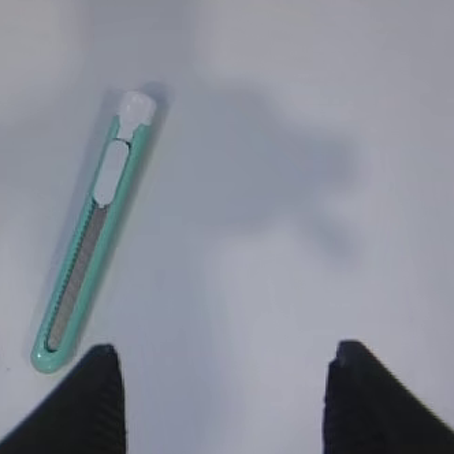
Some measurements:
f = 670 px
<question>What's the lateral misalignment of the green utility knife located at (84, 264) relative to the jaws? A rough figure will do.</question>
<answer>6 cm to the left</answer>
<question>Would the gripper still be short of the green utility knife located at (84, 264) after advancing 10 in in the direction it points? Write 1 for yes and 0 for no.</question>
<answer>0</answer>
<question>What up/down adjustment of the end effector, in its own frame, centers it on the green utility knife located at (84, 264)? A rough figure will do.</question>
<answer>6 cm down</answer>
